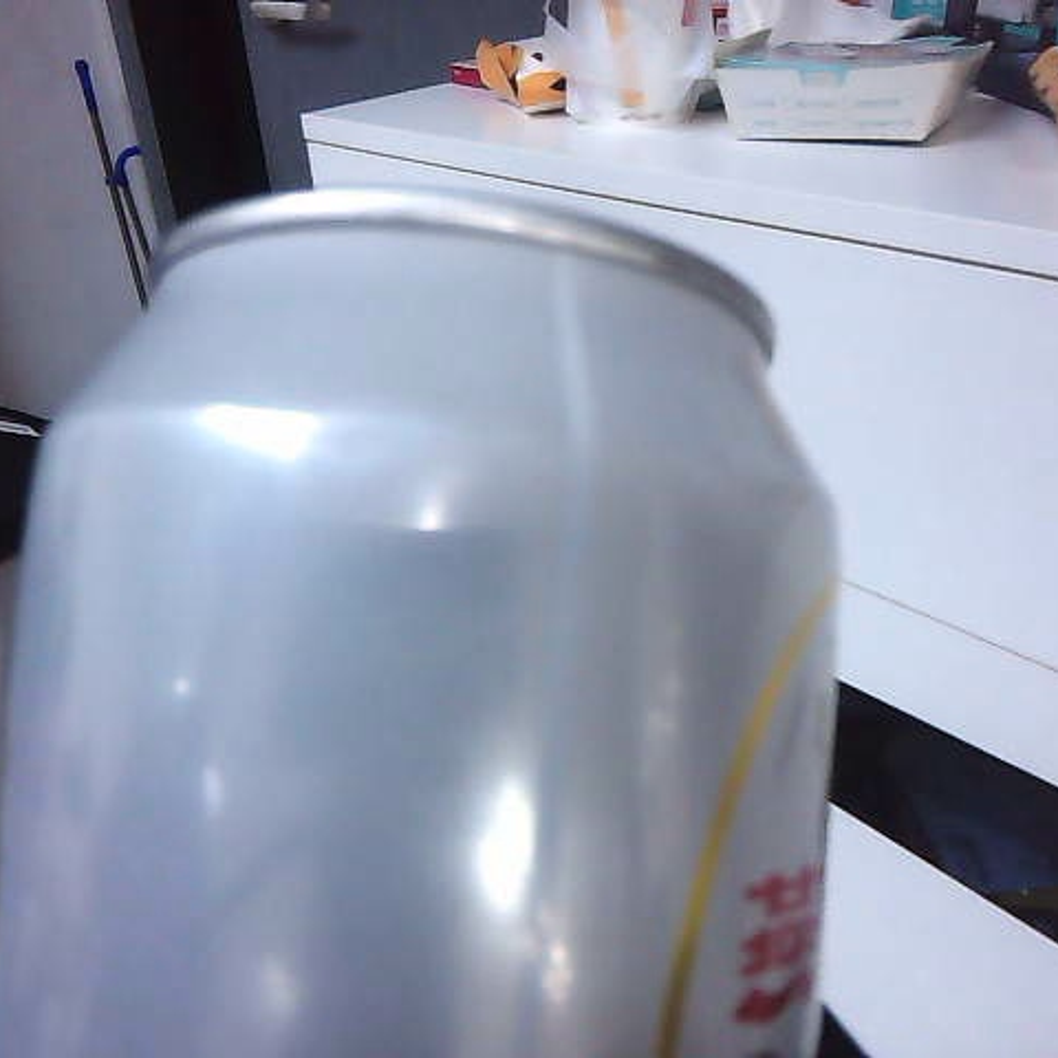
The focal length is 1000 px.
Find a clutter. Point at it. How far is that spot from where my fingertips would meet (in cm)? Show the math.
Where the fingertips would meet: pixel (390, 915), depth ≈ 9.6 cm
Clutter: pixel (796, 89), depth ≈ 55.0 cm
Forward = object depth - fingertip depth = 55.0 - 9.6 = 45.4 cm
Right of the fingertips ≈ 17.9 cm
Down from the fingertips ≈ -27.6 cm
Straight-line distance = √(forward² + right² + down²) = √(45.4² + 17.9² + (-27.6)²) = 56.1 cm
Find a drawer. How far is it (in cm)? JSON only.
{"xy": [968, 406], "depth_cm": 46.9}
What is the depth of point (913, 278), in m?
0.462
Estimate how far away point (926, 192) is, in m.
0.471
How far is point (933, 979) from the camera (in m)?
0.488
